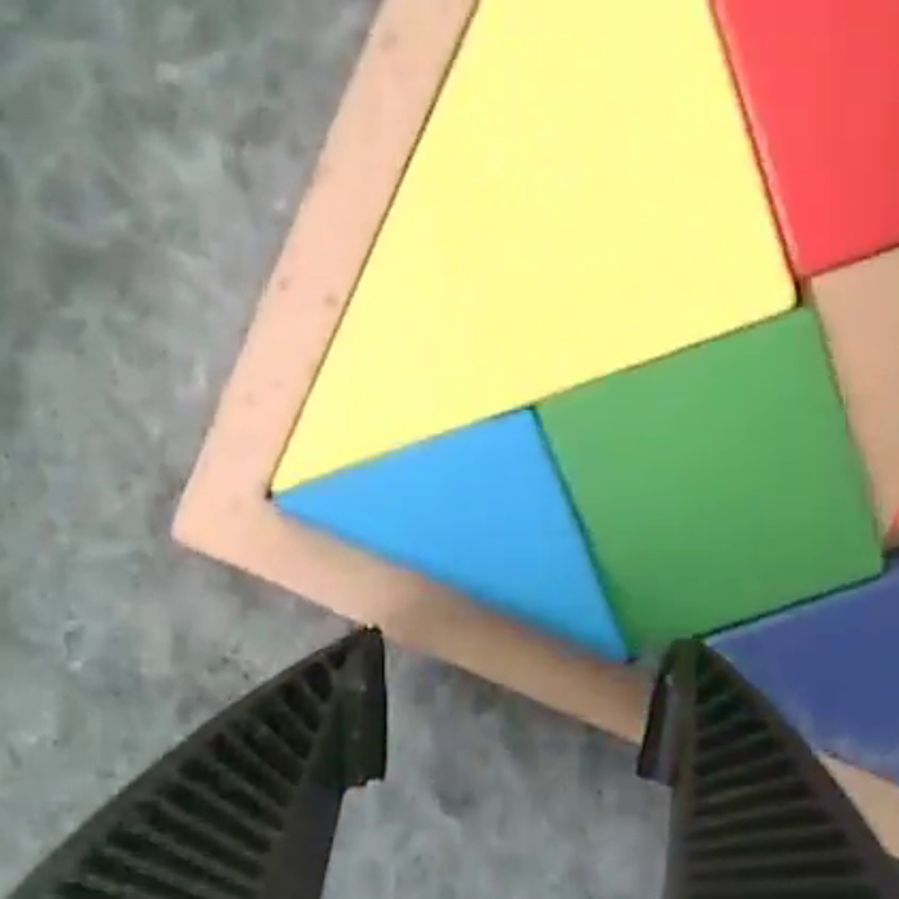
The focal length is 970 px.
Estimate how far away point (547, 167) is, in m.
0.116
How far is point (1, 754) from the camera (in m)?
0.141
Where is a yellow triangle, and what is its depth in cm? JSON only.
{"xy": [579, 229], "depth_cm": 11.8}
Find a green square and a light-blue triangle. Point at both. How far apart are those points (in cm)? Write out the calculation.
Green square: at (707, 460), depth ≈ 12.2 cm
Light-blue triangle: at (466, 507), depth ≈ 12.4 cm
Difference in the image plane ≈ 3.1 cm
Depth difference = 12.4 - 12.2 = 0.2 cm
Distance = √(difference in the image plane² + depth difference²) = √(3.1² + 0.2²) = 3.1 cm
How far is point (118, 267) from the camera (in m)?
0.128
